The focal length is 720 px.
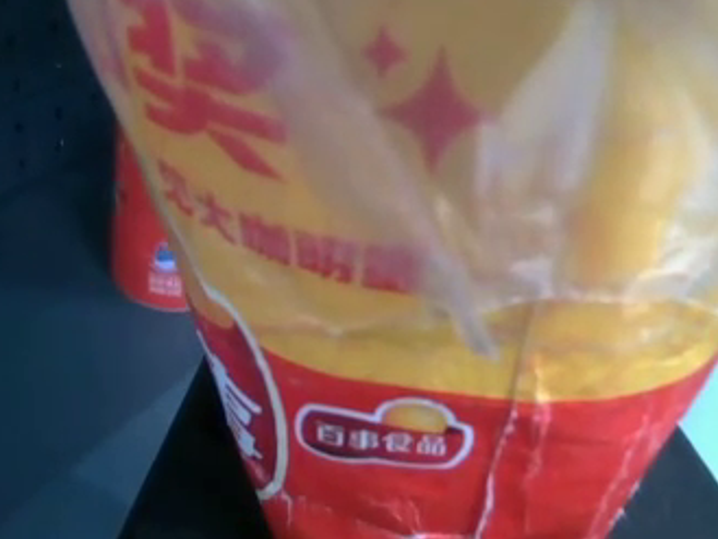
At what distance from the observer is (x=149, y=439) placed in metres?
0.31

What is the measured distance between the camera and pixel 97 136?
0.42 meters

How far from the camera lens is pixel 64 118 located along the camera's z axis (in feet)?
1.29

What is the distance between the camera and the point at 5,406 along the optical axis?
1.004 feet

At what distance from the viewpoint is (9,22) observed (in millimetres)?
328

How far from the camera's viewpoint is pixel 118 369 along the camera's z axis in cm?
33.5

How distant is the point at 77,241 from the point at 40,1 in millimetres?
121

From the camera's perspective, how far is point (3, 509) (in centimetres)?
27.6

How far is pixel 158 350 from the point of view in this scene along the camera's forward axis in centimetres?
34.9

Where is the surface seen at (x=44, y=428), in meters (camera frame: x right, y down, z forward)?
(-0.134, 0.068, 0.304)

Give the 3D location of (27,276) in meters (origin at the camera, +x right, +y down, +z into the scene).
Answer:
(-0.166, 0.003, 0.357)

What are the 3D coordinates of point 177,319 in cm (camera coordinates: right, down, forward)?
(-9.2, 2.6, 36.4)

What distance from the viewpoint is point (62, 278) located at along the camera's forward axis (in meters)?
0.36
